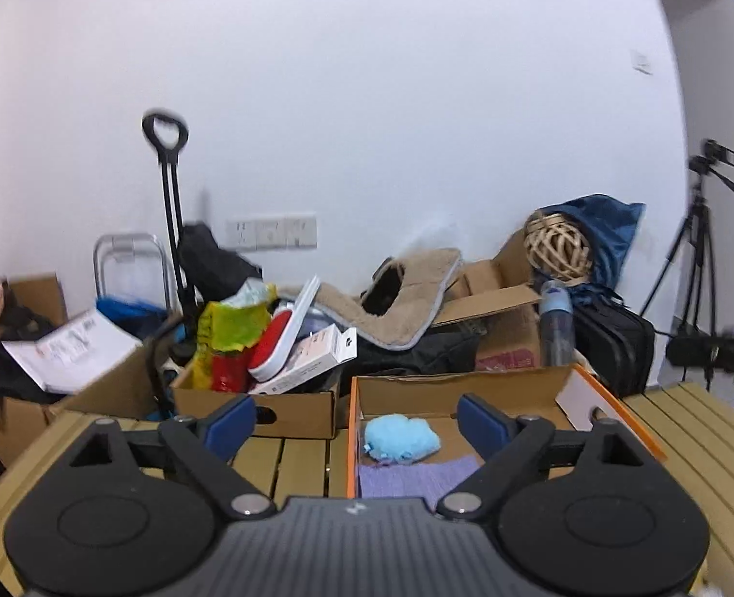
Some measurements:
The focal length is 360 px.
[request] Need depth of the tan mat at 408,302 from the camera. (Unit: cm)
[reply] approx. 62.7 cm
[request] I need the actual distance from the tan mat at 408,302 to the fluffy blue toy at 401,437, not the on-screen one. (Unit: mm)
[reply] approx. 284 mm
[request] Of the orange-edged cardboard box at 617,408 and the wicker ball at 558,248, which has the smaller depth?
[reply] the orange-edged cardboard box
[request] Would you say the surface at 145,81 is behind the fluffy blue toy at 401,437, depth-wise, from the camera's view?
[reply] yes
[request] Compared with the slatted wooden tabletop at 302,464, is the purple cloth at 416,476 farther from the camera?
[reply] no
